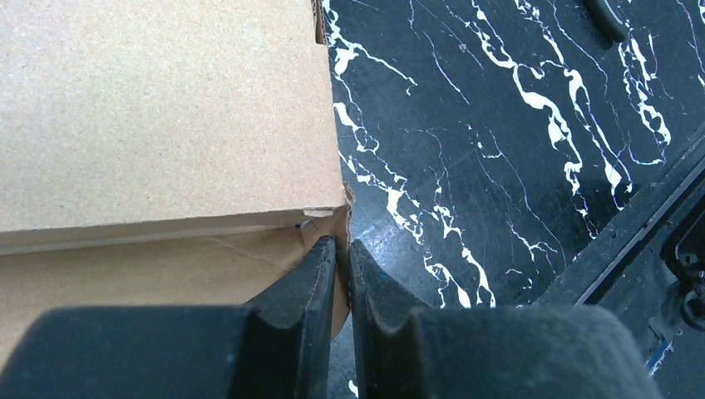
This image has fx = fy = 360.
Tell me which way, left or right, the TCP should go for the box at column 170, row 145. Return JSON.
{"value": "left"}
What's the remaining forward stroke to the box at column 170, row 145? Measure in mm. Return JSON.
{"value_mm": 6}
